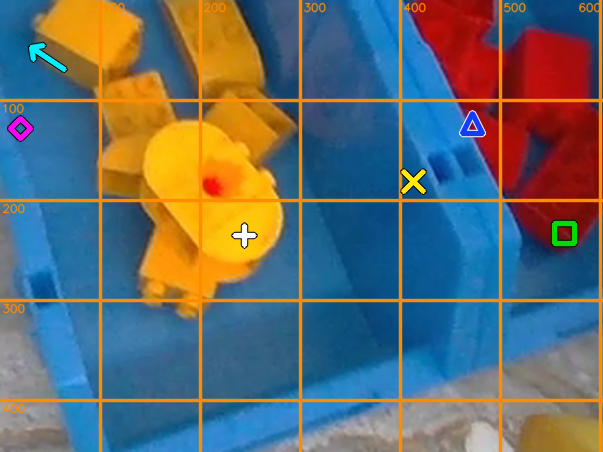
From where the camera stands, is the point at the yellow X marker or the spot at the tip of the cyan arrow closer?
point at the yellow X marker
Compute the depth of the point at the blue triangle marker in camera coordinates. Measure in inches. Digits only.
17
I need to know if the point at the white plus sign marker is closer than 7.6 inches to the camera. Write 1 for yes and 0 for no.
0
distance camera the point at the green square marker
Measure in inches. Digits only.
16
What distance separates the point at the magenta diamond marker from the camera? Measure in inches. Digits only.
15
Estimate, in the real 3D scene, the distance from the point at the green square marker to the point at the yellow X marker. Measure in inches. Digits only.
5
